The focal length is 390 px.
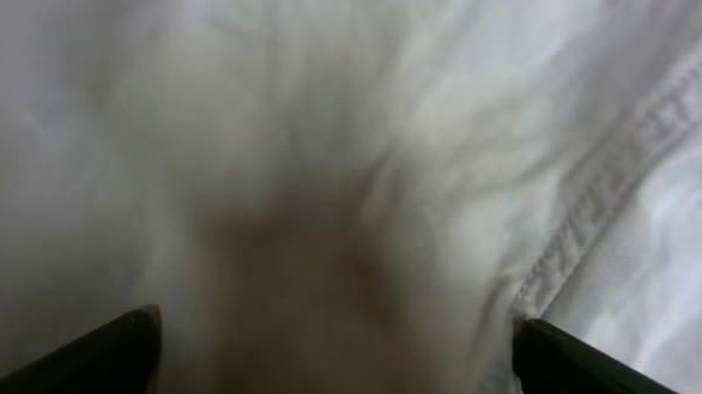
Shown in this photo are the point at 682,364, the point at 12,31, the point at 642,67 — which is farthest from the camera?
the point at 682,364

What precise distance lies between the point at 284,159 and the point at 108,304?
0.06 meters

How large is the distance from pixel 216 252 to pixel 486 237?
0.08 meters

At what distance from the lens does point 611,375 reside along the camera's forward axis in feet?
0.22

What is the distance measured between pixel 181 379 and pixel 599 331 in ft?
0.42

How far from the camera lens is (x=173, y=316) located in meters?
0.10

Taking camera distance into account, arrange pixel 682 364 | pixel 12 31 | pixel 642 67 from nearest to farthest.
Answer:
pixel 12 31 → pixel 642 67 → pixel 682 364

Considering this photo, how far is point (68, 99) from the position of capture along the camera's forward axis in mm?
90

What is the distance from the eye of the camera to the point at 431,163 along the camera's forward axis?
0.11 metres

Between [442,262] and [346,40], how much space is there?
0.219 ft

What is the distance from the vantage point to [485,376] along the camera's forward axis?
118 mm

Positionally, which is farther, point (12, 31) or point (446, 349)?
point (446, 349)

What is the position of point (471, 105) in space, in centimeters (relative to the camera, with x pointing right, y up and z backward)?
(3.3, 2.5, -10.6)

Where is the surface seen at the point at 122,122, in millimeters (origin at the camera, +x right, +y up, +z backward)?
(-56, 18, -93)

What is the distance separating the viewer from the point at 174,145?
0.10 m

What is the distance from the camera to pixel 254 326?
10.6cm

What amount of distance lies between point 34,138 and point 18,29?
0.03 m

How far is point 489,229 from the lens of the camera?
114mm

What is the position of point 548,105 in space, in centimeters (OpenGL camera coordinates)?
(5.5, 2.6, -11.0)

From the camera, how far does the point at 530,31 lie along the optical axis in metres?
0.10

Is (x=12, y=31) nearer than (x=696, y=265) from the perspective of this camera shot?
Yes

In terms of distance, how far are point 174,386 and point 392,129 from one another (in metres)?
0.09
